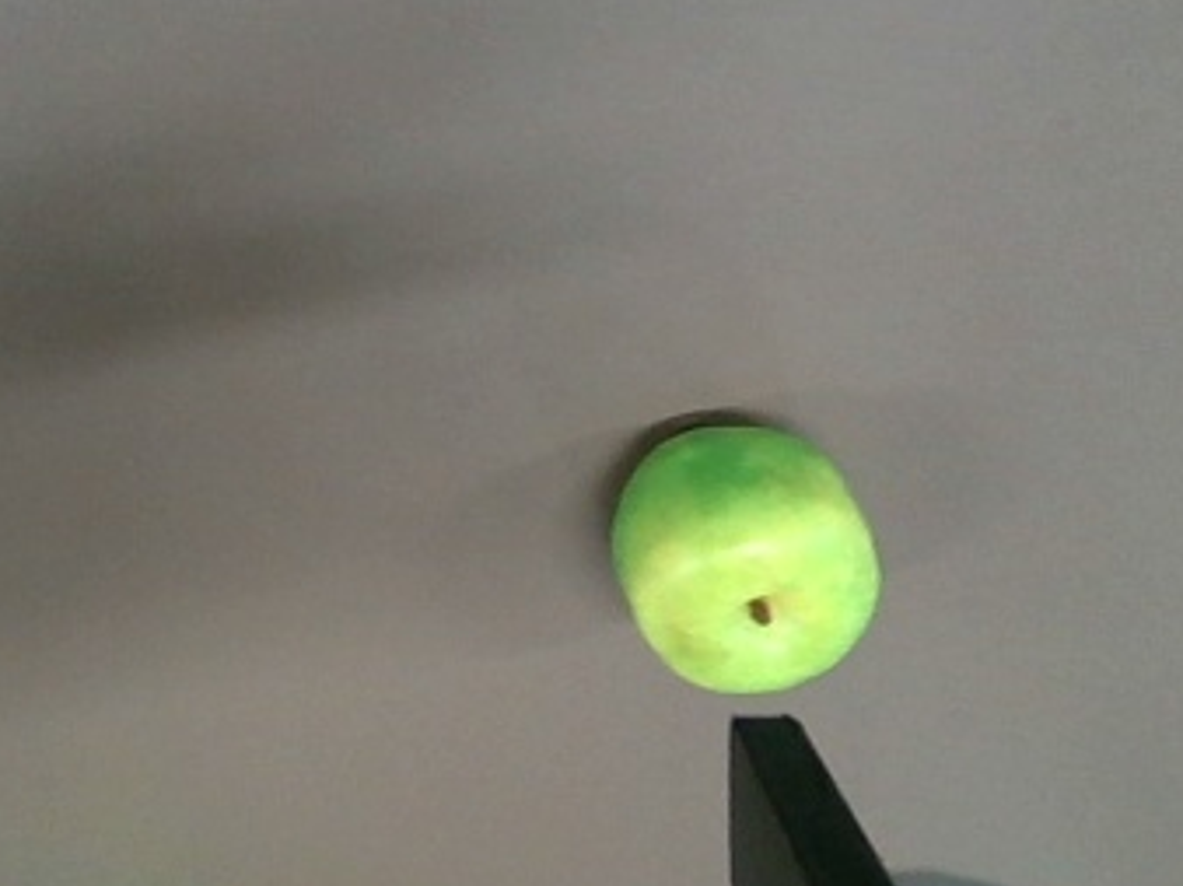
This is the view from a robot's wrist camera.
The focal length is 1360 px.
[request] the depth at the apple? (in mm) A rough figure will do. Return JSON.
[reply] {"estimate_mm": 409}
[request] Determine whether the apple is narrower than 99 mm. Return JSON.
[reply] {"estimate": true}
